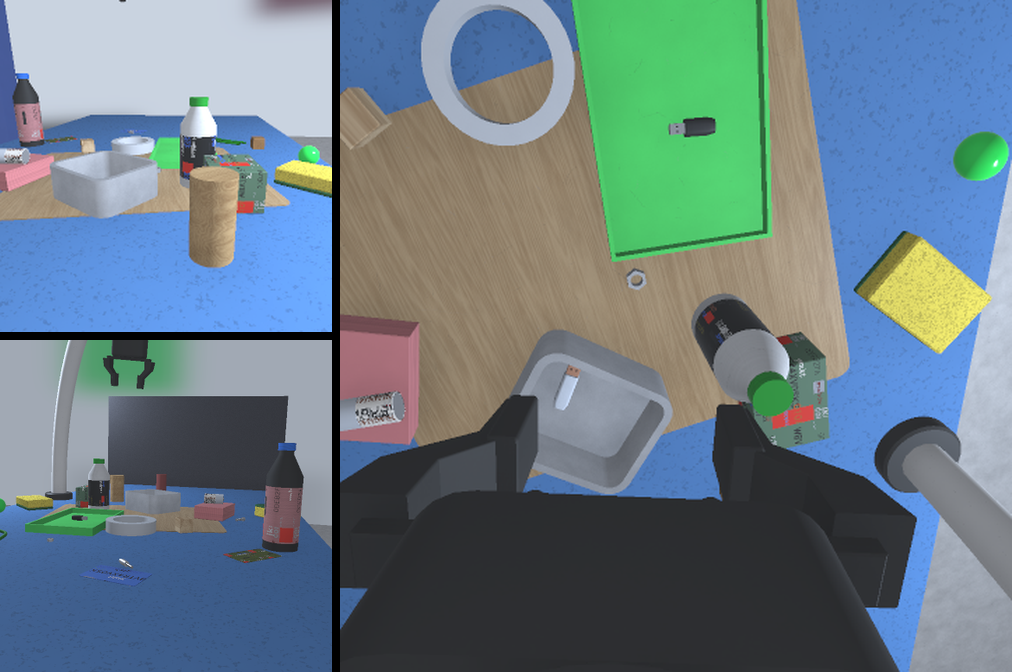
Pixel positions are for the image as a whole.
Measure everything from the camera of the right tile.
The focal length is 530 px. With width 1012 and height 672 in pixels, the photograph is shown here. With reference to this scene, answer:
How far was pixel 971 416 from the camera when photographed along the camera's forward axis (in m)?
1.668

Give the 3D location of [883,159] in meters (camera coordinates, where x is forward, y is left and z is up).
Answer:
(0.477, -0.180, 0.154)

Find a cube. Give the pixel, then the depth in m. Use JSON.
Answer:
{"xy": [354, 118], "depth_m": 0.360}

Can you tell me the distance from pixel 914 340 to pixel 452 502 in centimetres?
54.9

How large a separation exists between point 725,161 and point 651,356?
18.9cm

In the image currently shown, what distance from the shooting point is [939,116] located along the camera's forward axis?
0.472 m

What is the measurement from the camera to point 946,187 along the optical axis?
1.638ft

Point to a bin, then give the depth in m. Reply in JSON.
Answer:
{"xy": [593, 412], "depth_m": 0.522}

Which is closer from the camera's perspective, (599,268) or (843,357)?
(599,268)

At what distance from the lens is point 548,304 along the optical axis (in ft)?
1.548

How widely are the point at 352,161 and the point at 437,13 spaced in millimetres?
131

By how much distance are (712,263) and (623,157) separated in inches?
4.84

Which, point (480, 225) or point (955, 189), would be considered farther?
point (955, 189)

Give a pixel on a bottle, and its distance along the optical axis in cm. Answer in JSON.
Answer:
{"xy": [743, 355], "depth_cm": 40.3}

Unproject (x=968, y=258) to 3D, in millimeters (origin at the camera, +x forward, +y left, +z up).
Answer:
(534, -280, 75)

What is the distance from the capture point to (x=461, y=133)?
0.403m

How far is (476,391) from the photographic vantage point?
0.493 metres

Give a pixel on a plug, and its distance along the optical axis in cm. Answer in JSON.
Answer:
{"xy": [693, 127], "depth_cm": 42.0}

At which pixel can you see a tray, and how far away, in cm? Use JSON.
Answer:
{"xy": [661, 87], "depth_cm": 41.5}

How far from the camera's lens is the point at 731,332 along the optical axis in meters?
0.426

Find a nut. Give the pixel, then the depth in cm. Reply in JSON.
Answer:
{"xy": [636, 284], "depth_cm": 47.6}

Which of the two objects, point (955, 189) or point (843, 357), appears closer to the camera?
point (955, 189)

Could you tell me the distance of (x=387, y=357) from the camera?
430mm
